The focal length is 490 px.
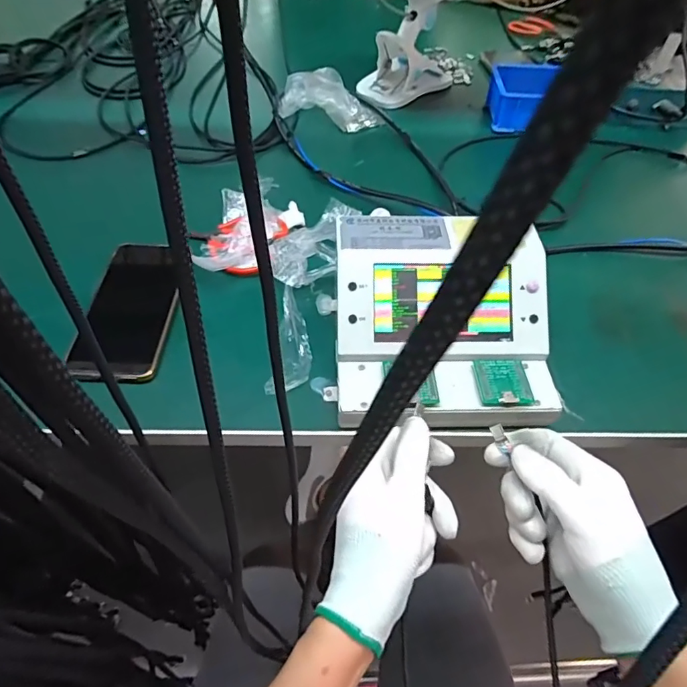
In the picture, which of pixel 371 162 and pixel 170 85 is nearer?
pixel 371 162

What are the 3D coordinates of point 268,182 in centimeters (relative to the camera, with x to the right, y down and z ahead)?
(-8.8, -18.8, 56.7)

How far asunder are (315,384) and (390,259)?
119 millimetres

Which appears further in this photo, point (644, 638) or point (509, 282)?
point (509, 282)

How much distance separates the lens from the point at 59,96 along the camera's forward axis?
68.1cm

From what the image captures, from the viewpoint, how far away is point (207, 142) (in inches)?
24.47

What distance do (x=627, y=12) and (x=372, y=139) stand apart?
630mm

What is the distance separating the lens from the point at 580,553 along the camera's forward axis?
0.957 ft

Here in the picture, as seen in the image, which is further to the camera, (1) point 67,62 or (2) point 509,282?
(1) point 67,62

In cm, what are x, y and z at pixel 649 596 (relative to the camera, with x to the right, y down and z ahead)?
(17.3, 14.3, 27.5)

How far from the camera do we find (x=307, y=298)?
464 mm

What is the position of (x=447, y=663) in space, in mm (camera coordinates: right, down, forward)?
(100, 306, 466)

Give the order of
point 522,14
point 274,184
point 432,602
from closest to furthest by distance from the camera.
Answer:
point 432,602 → point 274,184 → point 522,14

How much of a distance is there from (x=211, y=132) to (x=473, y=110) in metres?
0.38

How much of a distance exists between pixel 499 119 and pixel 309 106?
0.851 ft

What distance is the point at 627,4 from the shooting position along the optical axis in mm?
886

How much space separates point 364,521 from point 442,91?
685mm

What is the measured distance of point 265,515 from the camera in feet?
2.12

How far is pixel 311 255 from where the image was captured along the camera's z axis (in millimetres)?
469

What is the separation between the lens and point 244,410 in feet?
1.38

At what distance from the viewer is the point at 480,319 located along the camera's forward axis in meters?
0.39

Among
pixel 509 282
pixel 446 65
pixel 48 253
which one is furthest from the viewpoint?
pixel 446 65

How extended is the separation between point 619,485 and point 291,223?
380 millimetres
